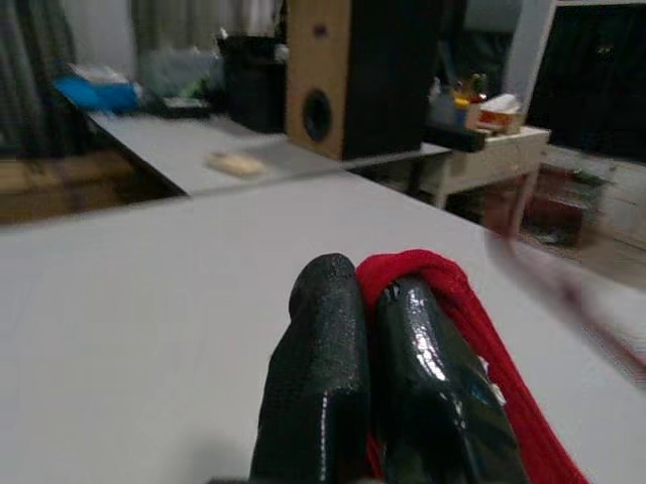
Euclidean the dark speaker box at (348,71)–the surface at (369,109) (inches):
3.7
camera range to the dark speaker box at (348,71) (inches):
31.4
line length the surface at (455,91) to the surface at (178,466) (inches):
45.0
